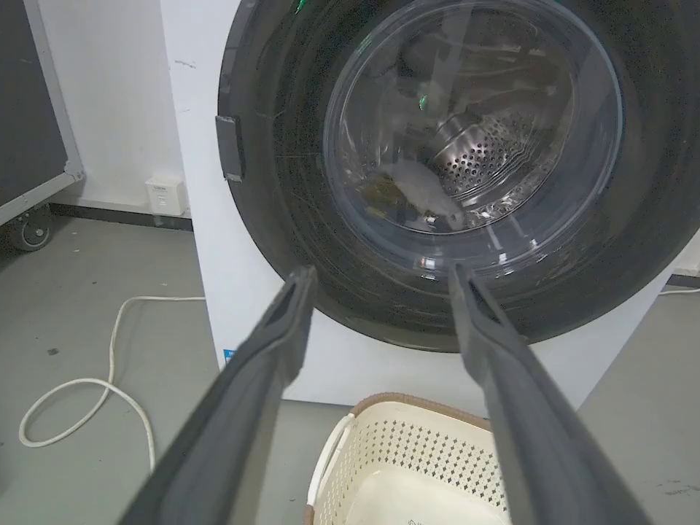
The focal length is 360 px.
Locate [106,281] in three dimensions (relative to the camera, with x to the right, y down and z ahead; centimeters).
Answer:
(-60.5, 4.6, 94.2)

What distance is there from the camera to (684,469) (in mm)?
568

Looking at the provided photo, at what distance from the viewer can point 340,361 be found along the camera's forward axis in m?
0.565

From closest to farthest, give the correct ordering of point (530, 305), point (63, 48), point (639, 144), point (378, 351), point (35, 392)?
point (639, 144)
point (530, 305)
point (378, 351)
point (35, 392)
point (63, 48)

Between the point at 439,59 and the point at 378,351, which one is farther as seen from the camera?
the point at 378,351

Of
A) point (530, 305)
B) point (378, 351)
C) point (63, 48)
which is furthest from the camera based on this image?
point (63, 48)

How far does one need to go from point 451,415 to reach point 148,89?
1024mm

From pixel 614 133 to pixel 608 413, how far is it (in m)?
0.601

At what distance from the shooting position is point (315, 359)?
565mm

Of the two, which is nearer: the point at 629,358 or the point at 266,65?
the point at 266,65

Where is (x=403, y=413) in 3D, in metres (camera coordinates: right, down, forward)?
(0.077, 0.217, 0.513)

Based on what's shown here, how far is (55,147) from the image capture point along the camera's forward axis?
983 millimetres

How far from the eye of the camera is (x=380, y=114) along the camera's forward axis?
384 millimetres

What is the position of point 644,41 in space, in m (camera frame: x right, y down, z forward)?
(0.255, -0.193, 0.270)

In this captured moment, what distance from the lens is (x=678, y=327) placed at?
0.875 metres

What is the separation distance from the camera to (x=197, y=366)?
0.726 meters

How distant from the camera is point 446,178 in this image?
422 millimetres

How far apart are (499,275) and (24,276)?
3.680 feet

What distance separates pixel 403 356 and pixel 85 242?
40.24 inches

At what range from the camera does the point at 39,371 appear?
0.708 metres

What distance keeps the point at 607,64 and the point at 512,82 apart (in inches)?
3.43

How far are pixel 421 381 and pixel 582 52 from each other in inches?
19.18

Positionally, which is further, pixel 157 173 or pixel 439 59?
pixel 157 173
